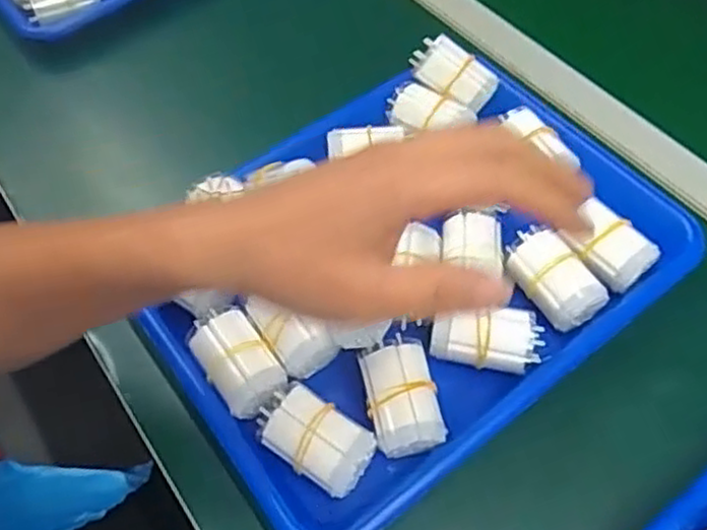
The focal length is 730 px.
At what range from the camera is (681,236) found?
48.8cm

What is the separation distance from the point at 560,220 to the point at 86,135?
1.806ft

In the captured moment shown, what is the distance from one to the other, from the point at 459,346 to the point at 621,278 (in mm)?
119

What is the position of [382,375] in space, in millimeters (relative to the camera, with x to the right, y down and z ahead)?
(16, 62, 425)

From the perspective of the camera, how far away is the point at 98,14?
2.078 ft

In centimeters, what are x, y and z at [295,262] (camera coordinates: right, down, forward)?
(-2.3, -0.1, 28.9)

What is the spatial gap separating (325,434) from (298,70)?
1.338ft

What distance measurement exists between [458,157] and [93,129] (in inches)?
20.58

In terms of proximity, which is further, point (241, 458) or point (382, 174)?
point (241, 458)

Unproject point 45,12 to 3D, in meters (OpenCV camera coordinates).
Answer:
(-0.281, -0.229, 0.629)

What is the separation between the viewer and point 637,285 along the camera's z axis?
479 mm

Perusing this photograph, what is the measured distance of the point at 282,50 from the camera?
679 mm

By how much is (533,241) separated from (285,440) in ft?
0.656

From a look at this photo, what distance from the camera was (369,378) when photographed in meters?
0.428

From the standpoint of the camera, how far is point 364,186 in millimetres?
285

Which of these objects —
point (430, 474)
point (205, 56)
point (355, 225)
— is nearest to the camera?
point (355, 225)

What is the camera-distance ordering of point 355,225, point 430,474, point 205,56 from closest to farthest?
1. point 355,225
2. point 430,474
3. point 205,56

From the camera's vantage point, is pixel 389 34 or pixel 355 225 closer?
pixel 355 225

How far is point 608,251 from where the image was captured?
1.565ft

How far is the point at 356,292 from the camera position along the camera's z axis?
293 millimetres

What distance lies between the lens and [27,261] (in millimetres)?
340

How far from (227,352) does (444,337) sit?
13.1 centimetres
